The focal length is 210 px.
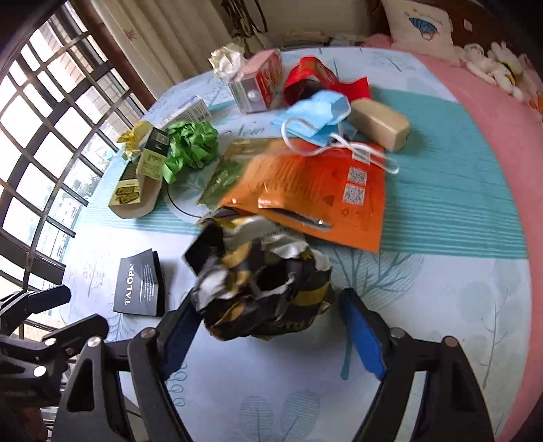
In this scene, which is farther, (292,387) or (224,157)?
(224,157)

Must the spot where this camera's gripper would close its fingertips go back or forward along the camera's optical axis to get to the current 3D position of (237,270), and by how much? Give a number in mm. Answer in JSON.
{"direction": "back", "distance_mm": 40}

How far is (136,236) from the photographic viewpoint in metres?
0.202

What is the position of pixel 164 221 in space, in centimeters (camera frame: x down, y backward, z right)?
(-1.3, -19.6, -11.3)

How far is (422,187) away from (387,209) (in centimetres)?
4.2

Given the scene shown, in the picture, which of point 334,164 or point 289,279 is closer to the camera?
point 289,279

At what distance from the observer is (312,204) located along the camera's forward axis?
12.1 centimetres

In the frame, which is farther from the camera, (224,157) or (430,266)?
(224,157)

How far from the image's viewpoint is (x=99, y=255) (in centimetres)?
21.7

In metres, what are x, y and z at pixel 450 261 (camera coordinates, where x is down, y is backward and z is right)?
(0.019, -0.106, 0.125)

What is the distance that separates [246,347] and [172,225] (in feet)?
0.442

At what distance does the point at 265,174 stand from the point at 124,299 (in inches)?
7.04

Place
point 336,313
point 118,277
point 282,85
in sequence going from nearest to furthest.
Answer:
point 336,313
point 118,277
point 282,85

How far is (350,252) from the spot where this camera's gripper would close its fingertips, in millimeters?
56

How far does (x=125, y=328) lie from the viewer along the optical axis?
15.5cm

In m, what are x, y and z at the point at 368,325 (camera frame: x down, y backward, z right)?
(0.041, -0.079, 0.043)

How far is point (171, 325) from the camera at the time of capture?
0.077 m

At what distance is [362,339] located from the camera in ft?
0.270

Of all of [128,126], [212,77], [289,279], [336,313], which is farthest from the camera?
[128,126]

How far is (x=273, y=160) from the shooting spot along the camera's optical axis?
15.0 cm

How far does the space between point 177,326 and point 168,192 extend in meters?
0.179

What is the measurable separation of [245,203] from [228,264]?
0.046 metres

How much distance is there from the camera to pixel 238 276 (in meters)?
0.088

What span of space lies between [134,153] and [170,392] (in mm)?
332

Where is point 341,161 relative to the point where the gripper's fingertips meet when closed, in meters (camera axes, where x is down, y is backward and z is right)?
(-0.089, -0.009, 0.049)

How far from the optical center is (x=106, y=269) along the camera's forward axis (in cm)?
19.9

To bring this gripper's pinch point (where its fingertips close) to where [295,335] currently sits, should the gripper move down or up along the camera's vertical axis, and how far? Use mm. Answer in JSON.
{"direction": "down", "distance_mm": 27}
